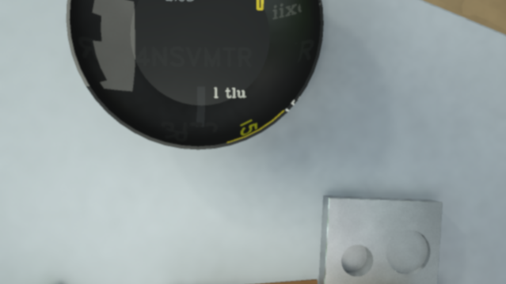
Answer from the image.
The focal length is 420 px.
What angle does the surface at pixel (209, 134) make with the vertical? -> approximately 42 degrees
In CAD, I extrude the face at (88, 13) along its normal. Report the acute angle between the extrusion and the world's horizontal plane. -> approximately 41 degrees
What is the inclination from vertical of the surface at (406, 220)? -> approximately 90 degrees
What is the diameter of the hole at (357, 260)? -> approximately 20 mm
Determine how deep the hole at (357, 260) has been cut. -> approximately 12 mm
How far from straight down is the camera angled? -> approximately 3 degrees
